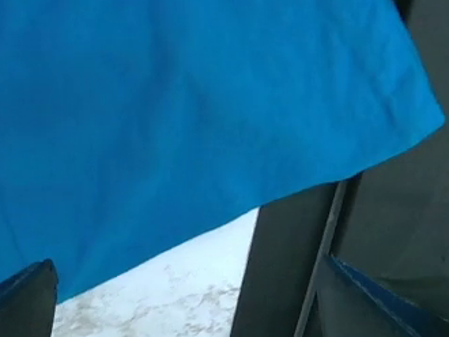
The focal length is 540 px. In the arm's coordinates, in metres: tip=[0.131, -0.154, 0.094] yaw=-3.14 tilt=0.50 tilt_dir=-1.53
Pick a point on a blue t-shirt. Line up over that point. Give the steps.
Blue t-shirt: at (11, 72)
Where the gripper would land: (189, 176)
Gap right in the picture ≈ -0.069 m
Gap up in the picture ≈ 0.044 m
Picture right, in the arm's axes = (cos(yaw), sin(yaw)) = (cos(-3.14), sin(-3.14)) = (-1.000, -0.002)
Picture up, in the arm's axes = (-sin(yaw), cos(yaw)) = (0.002, -1.000)
Move = gap right × picture right + gap up × picture up = -0.069 × (-1.000, -0.002) + 0.044 × (0.002, -1.000) = (0.069, -0.044) m
Target = tip + move = (0.131, -0.154) + (0.069, -0.044) = (0.200, -0.198) m
Distance to move = √(0.069² + (-0.044)²) = 0.082 m
Lined up before the move (within 0.02 m)? 0.082 ≥ 0.02, so no
